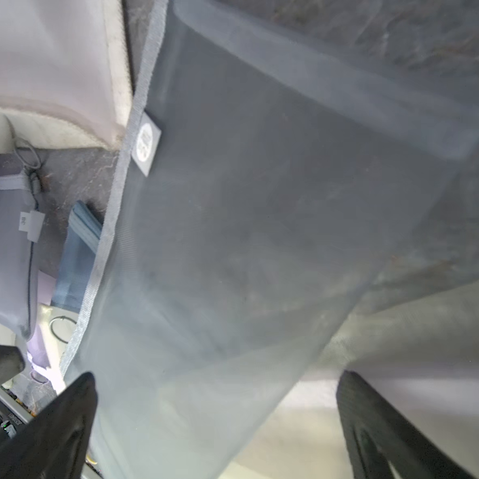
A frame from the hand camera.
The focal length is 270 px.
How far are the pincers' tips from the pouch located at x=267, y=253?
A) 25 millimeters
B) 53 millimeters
B) 53 millimeters
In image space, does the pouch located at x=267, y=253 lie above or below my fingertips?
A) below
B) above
B) above
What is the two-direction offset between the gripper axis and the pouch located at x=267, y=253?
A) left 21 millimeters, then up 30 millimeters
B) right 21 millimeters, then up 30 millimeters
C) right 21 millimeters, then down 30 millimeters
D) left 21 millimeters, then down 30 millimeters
B) right 21 millimeters, then up 30 millimeters
